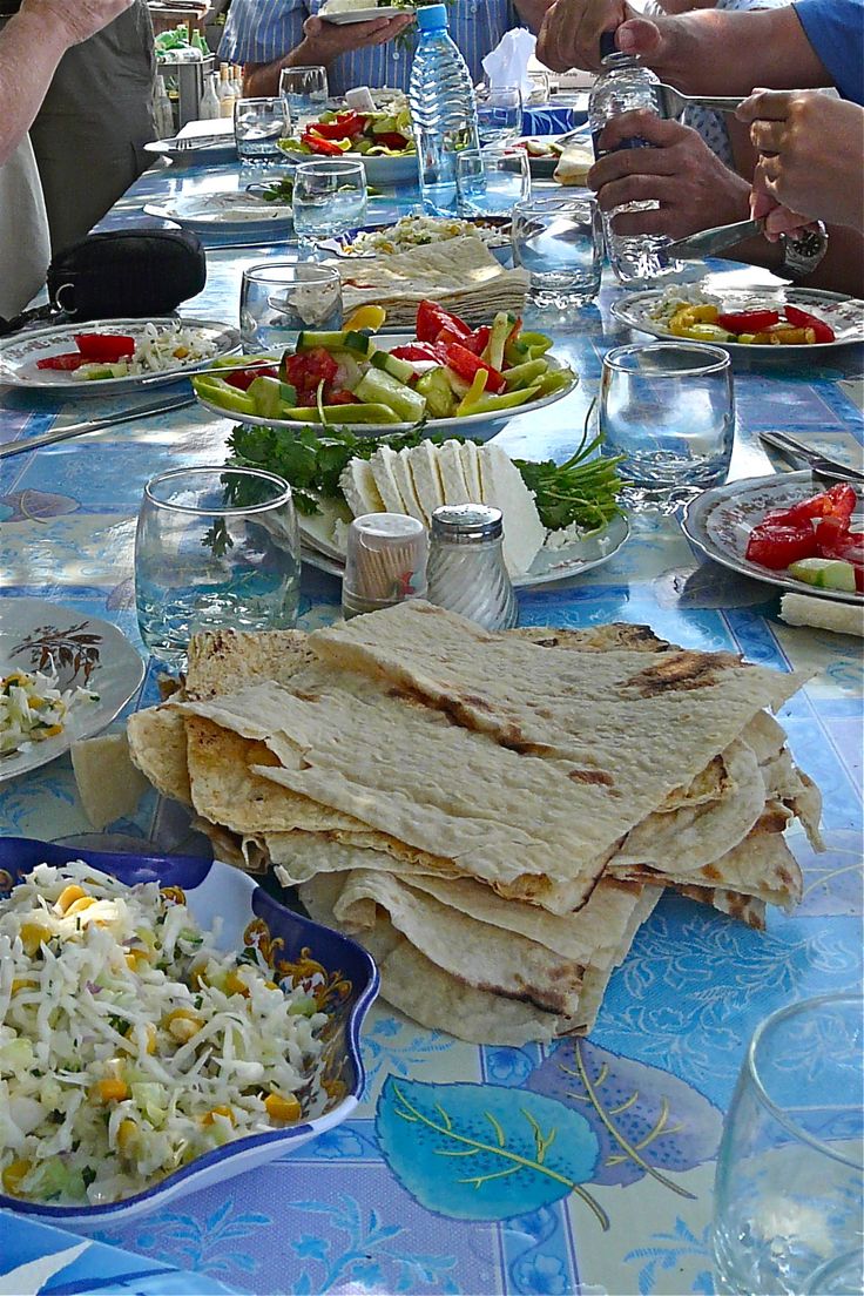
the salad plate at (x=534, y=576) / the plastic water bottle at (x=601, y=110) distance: 831 millimeters
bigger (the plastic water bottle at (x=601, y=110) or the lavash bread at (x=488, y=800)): the lavash bread
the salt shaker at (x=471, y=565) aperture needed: 38 millimeters
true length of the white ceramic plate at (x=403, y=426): 224 millimeters
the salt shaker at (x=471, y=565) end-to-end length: 64 millimeters
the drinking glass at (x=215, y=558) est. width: 89 millimeters
